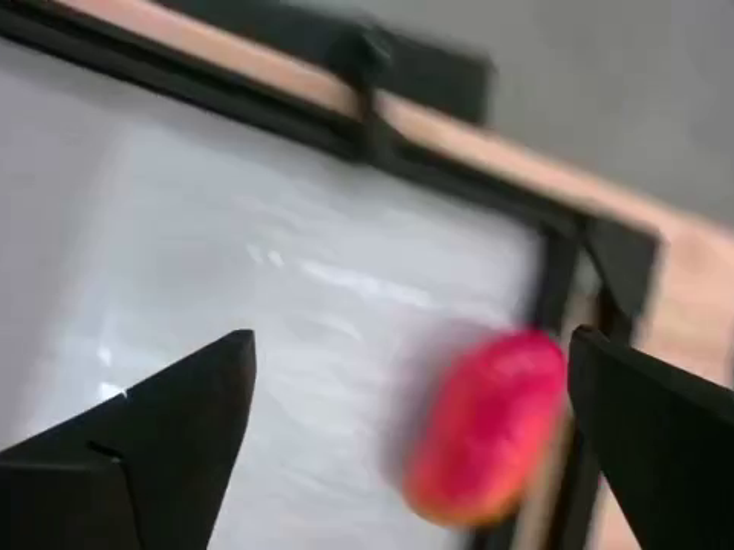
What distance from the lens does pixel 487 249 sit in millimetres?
303

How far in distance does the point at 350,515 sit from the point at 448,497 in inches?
2.53

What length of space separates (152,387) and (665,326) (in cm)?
34.3

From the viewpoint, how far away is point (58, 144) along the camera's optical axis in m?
0.244

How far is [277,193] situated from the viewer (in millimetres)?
272

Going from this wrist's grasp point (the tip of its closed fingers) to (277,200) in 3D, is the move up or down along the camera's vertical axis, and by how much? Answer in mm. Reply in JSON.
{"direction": "up", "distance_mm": 58}

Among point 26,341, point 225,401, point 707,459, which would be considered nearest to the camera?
point 707,459

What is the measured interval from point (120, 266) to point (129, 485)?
215 millimetres

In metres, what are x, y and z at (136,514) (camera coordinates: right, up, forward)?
(-0.029, -0.030, 0.063)

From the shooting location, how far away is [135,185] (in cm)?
25.3

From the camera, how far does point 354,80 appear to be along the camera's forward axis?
26.0 cm

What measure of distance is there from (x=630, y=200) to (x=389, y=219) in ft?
0.554

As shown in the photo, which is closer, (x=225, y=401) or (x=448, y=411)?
(x=225, y=401)

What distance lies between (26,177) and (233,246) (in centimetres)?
10.1

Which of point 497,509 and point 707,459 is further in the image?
point 497,509

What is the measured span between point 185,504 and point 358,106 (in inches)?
8.92

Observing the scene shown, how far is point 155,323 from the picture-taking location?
0.838 feet

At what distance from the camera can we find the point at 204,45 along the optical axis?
259 millimetres

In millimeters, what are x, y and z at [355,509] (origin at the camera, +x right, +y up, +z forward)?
(-6, -132, 281)

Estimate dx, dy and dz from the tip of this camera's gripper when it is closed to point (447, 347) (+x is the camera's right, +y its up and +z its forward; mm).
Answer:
(35, -25, 188)

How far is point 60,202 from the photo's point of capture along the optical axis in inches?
9.62

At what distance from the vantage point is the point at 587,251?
0.305 metres

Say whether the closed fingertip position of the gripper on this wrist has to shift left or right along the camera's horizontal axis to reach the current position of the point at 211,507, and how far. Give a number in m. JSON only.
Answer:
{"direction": "left", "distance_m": 0.039}

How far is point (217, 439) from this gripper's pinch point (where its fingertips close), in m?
0.045

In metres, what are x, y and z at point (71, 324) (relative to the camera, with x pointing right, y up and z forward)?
(-0.144, -0.024, 0.245)

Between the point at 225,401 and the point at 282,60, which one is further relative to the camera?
the point at 282,60

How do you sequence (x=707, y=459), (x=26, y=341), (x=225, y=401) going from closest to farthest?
(x=707, y=459) → (x=225, y=401) → (x=26, y=341)
